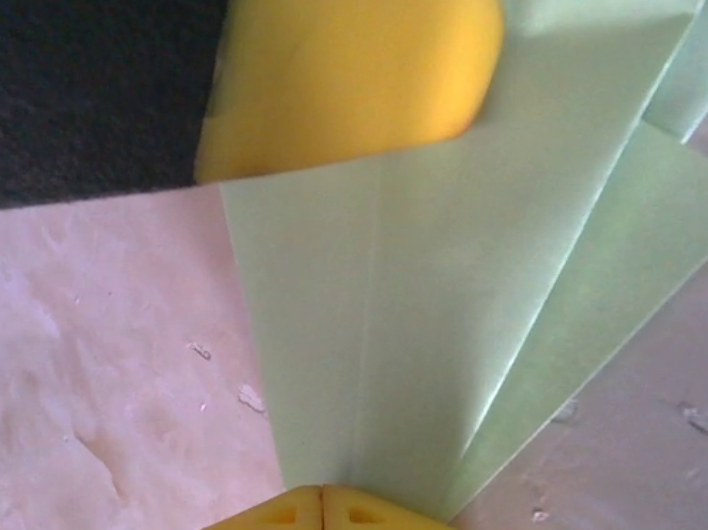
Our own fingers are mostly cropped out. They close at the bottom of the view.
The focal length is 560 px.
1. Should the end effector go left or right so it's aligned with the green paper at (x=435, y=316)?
right
